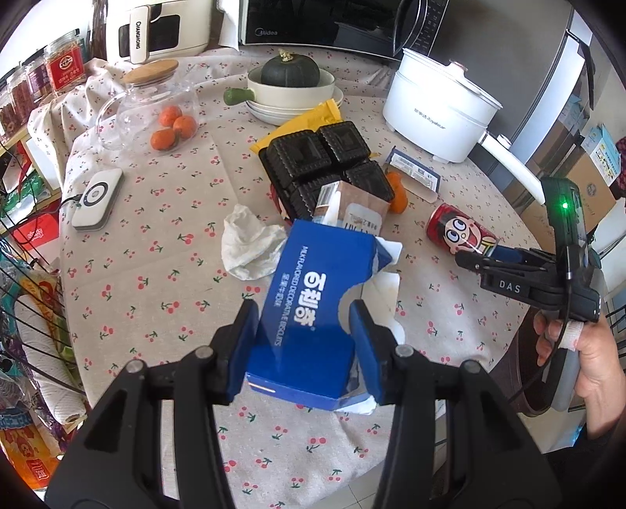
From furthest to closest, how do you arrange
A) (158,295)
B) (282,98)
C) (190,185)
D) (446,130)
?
(446,130)
(282,98)
(190,185)
(158,295)

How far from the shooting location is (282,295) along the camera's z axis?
11.5 centimetres

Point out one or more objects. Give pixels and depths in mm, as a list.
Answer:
- torn blue biscuit box [317,313]: 109 mm
- crumpled tissue [250,251]: 208 mm

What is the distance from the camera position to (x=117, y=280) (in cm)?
19.1

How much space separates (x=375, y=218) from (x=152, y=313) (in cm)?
21.2

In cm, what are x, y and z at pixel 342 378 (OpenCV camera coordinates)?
(1.7, 5.8, 9.3)

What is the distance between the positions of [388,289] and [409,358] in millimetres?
52

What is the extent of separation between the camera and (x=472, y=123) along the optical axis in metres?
0.317

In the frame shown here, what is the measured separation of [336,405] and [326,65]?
0.565 meters

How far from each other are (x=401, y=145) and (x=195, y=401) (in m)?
0.478

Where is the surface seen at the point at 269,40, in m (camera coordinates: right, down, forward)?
(-0.059, -0.361, 0.305)

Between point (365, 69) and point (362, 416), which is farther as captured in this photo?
point (365, 69)

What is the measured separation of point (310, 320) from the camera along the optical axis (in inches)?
4.23

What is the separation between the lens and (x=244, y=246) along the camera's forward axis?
0.210m

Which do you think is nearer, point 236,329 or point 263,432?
point 236,329

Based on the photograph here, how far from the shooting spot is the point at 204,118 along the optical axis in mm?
351

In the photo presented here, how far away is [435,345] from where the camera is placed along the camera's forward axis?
8.37 inches

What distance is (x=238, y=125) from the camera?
0.347 m
